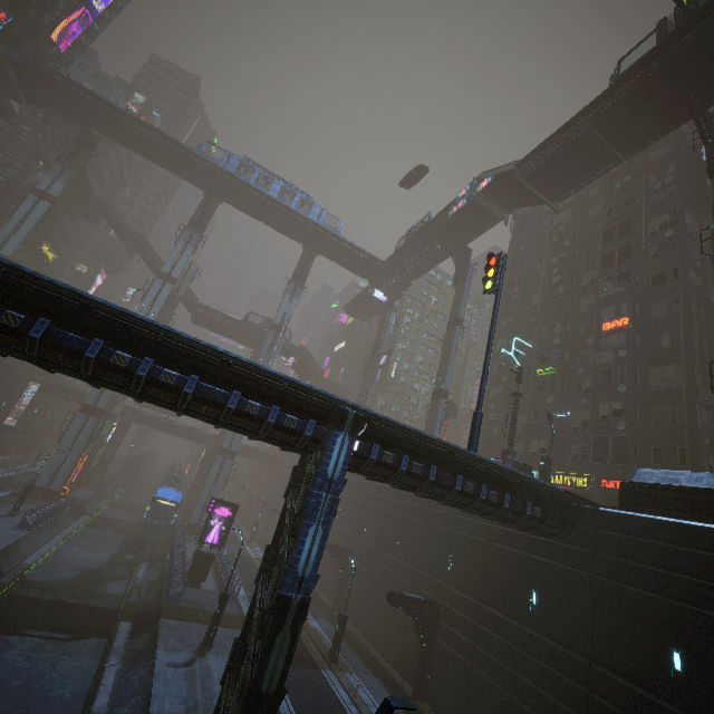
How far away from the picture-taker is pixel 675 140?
34000 mm

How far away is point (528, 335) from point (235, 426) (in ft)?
122

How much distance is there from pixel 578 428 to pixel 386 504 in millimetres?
17907

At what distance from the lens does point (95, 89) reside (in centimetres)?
5891

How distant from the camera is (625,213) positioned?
33625 mm

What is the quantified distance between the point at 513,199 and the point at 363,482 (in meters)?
32.4

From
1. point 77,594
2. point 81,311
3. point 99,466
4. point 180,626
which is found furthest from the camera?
point 99,466

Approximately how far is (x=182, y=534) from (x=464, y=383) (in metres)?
59.0

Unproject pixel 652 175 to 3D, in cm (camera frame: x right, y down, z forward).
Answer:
(2875, -1766, 3478)

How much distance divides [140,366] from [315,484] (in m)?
6.49

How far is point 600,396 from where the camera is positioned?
28.7 metres

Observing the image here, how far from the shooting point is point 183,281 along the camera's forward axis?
5712 centimetres

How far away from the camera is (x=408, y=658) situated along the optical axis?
22.5m

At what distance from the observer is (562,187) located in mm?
30953

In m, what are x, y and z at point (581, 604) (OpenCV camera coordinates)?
(9.80, 10.77, 15.56)

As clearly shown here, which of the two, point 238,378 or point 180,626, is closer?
point 238,378

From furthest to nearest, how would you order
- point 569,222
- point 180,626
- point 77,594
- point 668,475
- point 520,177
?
1. point 569,222
2. point 520,177
3. point 77,594
4. point 180,626
5. point 668,475

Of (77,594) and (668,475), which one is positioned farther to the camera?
(77,594)

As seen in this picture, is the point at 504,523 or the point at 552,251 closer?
the point at 504,523

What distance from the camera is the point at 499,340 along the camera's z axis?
1663 inches

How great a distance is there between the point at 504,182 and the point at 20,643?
4473 cm

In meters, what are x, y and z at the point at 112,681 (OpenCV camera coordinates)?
(-10.12, 13.39, 14.75)

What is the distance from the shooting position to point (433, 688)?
66.2 ft
